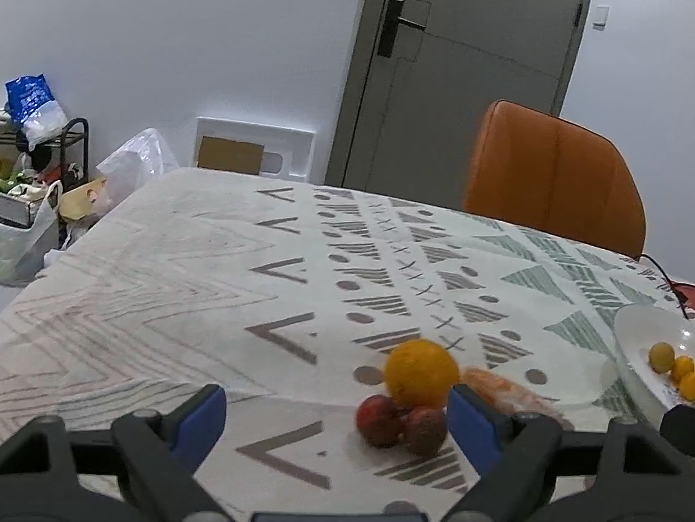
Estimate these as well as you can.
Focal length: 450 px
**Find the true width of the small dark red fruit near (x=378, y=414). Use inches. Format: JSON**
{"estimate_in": 0.9}

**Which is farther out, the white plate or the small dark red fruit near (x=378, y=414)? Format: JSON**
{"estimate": "white plate"}

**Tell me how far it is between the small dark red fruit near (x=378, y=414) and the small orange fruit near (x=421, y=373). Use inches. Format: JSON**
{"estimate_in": 1.3}

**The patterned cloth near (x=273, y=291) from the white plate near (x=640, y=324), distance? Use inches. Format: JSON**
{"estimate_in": 12.5}

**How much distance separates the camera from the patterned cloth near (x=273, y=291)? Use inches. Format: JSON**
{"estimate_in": 12.3}

